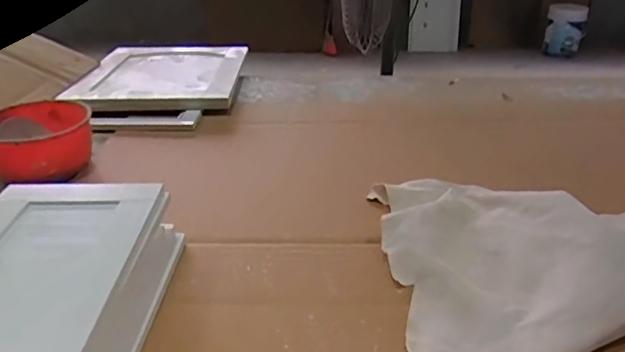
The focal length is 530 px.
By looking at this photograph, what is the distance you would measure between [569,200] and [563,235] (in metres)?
0.045

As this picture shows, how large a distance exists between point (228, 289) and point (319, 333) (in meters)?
0.117

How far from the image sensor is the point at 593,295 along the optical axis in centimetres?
51.1

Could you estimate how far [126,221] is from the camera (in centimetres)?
53.8

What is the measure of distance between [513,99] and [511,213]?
0.533 m

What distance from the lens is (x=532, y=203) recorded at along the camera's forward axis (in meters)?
0.608

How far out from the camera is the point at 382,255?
0.618 metres

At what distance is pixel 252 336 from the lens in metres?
0.521

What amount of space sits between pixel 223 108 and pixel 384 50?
0.524m

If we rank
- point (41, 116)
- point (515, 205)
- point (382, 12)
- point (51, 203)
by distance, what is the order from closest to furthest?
point (51, 203) < point (515, 205) < point (41, 116) < point (382, 12)

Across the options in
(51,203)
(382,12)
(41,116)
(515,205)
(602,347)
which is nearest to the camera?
(602,347)

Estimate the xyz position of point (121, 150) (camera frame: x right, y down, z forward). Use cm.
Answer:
(-32.3, -4.3, 89.3)

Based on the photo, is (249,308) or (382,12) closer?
(249,308)

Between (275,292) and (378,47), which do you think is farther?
(378,47)

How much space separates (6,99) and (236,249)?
1.968ft

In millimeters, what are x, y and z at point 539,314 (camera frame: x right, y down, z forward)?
(219, 134, 510)

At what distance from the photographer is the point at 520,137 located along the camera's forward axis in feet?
2.484

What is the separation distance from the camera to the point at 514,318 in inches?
20.15

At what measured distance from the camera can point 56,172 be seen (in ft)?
2.538

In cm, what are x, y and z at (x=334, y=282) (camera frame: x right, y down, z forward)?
(2.4, 11.9, 59.0)

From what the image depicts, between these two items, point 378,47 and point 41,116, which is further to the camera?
point 378,47

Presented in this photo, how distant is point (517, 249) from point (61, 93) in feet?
2.969

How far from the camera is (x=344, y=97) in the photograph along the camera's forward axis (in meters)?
1.165
